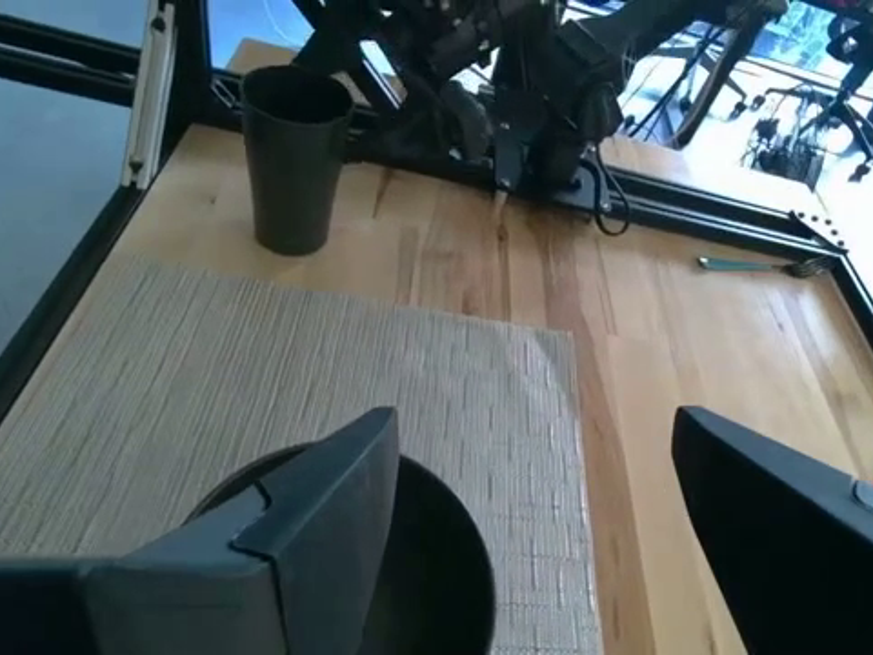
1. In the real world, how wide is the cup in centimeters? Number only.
7.1
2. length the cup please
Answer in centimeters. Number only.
14.6
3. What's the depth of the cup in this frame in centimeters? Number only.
42.8
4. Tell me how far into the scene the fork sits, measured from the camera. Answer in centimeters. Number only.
68.7
